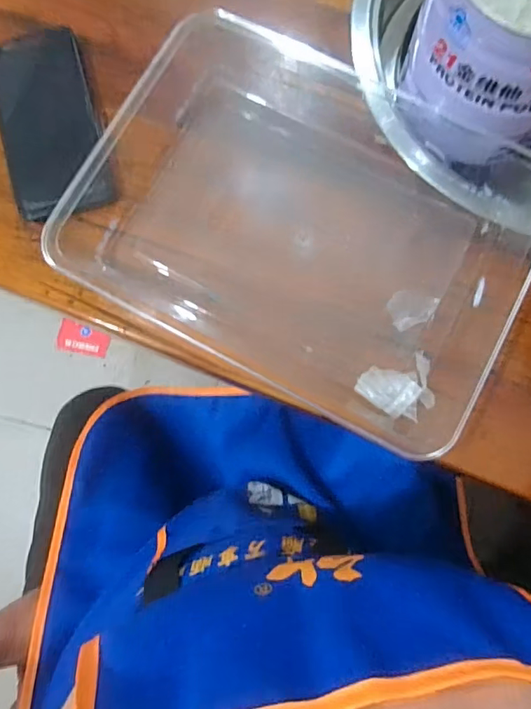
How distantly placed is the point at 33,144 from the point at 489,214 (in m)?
0.379

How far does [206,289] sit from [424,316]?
17.1 centimetres

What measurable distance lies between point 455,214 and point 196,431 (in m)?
0.419

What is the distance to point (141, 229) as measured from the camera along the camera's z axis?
405 millimetres

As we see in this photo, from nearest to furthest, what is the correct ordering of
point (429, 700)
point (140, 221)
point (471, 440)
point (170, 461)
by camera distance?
point (429, 700), point (471, 440), point (140, 221), point (170, 461)

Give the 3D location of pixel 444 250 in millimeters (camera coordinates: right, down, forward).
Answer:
(142, -84, 387)

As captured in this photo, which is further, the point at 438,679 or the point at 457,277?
the point at 457,277

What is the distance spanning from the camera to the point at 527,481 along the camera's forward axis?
35.8 cm

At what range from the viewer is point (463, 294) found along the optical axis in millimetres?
378

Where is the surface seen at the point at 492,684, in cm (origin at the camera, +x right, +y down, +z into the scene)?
(9.5, 13.6, 21.2)

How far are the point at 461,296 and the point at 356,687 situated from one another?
0.885ft

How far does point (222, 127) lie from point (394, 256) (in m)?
0.178

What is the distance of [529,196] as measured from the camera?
36.2 centimetres

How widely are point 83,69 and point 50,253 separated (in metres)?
0.187

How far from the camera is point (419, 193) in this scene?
39.6cm

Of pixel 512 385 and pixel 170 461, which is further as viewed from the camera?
pixel 170 461

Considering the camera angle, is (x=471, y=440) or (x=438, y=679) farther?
(x=471, y=440)

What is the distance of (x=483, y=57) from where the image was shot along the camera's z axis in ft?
1.034

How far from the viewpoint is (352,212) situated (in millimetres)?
394

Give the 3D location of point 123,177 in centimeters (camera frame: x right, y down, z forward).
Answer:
(-11.6, -14.7, 41.3)

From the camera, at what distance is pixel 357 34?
42.9 centimetres

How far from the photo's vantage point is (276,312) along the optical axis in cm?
39.4

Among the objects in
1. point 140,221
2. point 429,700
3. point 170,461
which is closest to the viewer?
point 429,700
